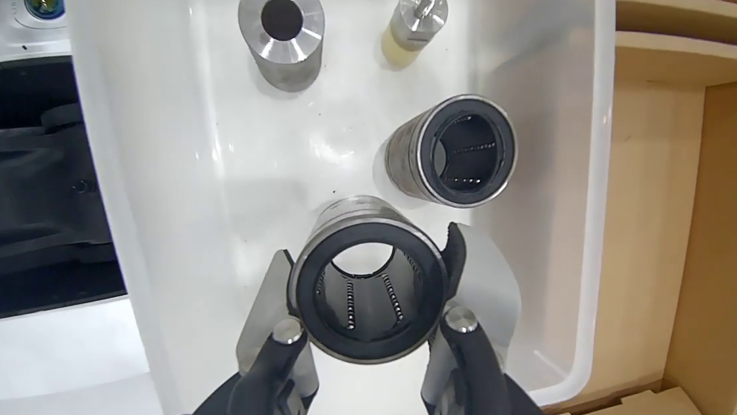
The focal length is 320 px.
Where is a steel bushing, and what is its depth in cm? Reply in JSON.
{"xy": [283, 38], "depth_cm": 14.3}
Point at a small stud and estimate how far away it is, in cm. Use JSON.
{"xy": [419, 17], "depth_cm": 15.1}
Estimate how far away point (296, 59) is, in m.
0.143
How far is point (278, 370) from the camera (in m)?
0.080
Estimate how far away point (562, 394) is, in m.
0.164
